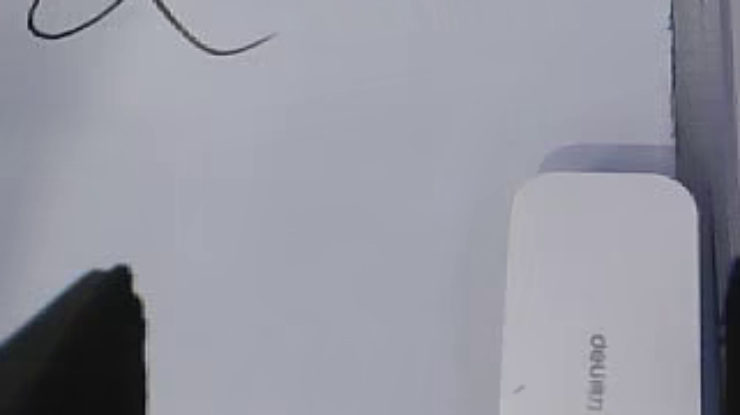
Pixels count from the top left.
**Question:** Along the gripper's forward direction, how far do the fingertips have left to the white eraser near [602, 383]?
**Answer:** 17.5 cm

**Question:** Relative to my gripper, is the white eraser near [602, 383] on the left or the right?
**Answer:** right

